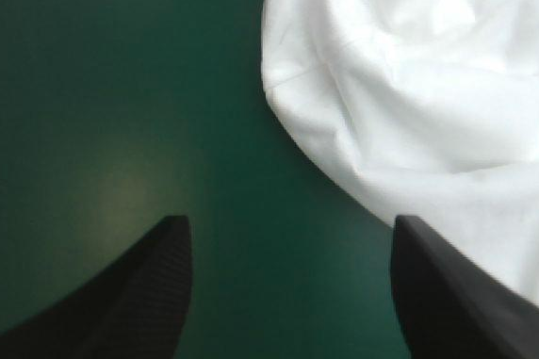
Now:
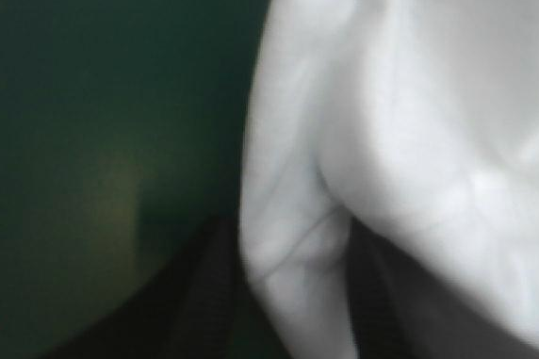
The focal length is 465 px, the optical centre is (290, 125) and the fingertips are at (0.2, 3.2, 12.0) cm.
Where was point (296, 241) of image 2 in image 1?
[293, 75]
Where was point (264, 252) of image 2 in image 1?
[274, 73]
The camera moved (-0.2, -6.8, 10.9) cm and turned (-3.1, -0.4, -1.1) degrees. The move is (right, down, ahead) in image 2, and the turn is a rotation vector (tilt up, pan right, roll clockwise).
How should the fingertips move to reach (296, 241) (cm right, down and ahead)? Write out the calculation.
Match in image 1: (293, 75)
Lens distortion: small
Corrected for the turn = (293, 75) rotated by (3.1, 0.4, 1.1) degrees = (297, 49)
Disparity in y = 49 − 241 = -192 px
Pixels from centre = 49 − 125 = -76 px
Depth = (focal length × move down − pixels from centre × move ahead) / disparity = (465 × (-6.8) − (-76) × 10.9) / (-192) = (-3162 − (-828.4)) / (-192) = -2333.6 / (-192) = 12.2 cm
Right of the camera = (x − centre x) × depth / focal length = (296 − 290) × 12.2 / 465 = 0.2 cm
Down from the camera = (y − centre y) × depth / focal length = (241 − 125) × 12.2 / 465 = 3.0 cm
Offset = (right, down, depth) − fingertips = (0.2, 3.0, 12.2) − (0.2, 3.2, 12.0) = (0.0, -0.2, 0.2) cm
If I closed now, would that point be between the fingertips? yes
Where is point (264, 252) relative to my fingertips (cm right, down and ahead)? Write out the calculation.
Match in image 1: (274, 73)
Lens distortion: small
Corrected for the turn = (274, 73) rotated by (3.1, 0.4, 1.1) degrees = (278, 47)
Disparity in y = 47 − 252 = -205 px
Pixels from centre = 47 − 125 = -78 px
Depth = (focal length × move down − pixels from centre × move ahead) / disparity = (465 × (-6.8) − (-78) × 10.9) / (-205) = (-3162 − (-850.2)) / (-205) = -2311.8 / (-205) = 11.3 cm
Right of the camera = (x − centre x) × depth / focal length = (264 − 290) × 11.3 / 465 = -0.6 cm
Down from the camera = (y − centre y) × depth / focal length = (252 − 125) × 11.3 / 465 = 3.1 cm
Offset = (right, down, depth) − fingertips = (-0.6, 3.1, 11.3) − (0.2, 3.2, 12.0) = (-0.8, -0.1, -0.7) cm
If I closed now, would that point be between the fingertips? yes
